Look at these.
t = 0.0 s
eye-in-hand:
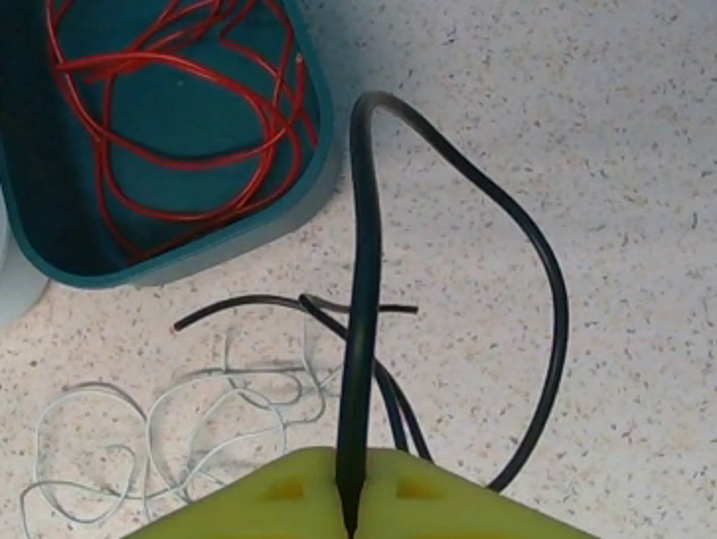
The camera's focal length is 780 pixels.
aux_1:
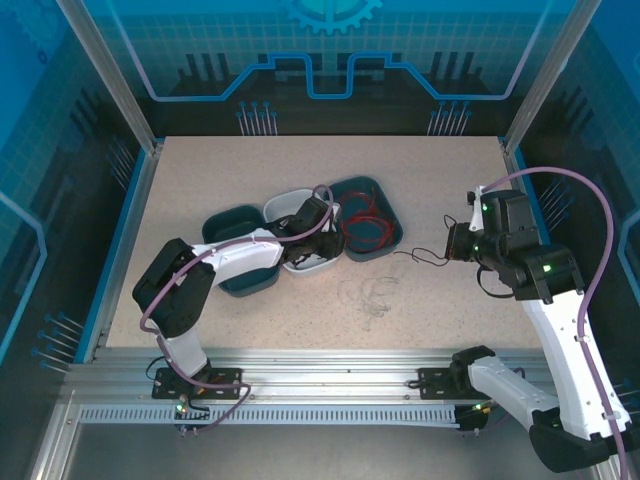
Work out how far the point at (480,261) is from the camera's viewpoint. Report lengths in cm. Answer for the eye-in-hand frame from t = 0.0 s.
37.9

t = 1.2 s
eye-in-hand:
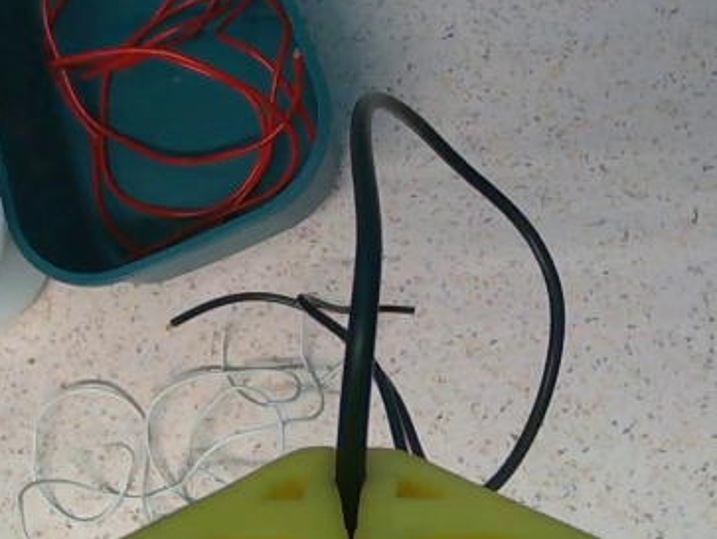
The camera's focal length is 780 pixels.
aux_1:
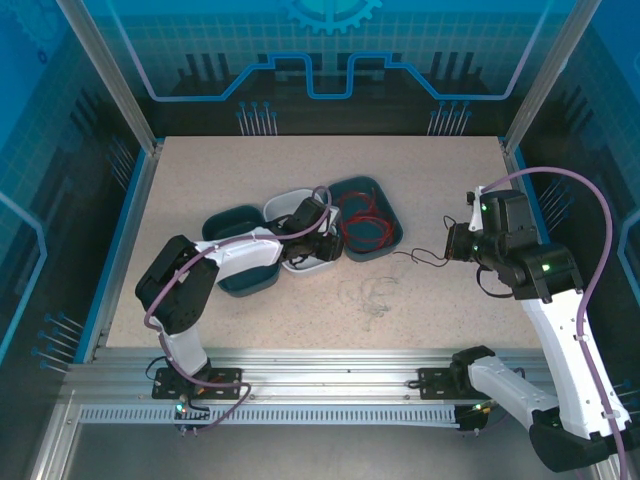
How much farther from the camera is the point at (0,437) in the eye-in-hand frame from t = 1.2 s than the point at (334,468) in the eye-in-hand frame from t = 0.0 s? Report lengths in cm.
32.3

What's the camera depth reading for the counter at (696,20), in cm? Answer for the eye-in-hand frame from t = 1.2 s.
37.7

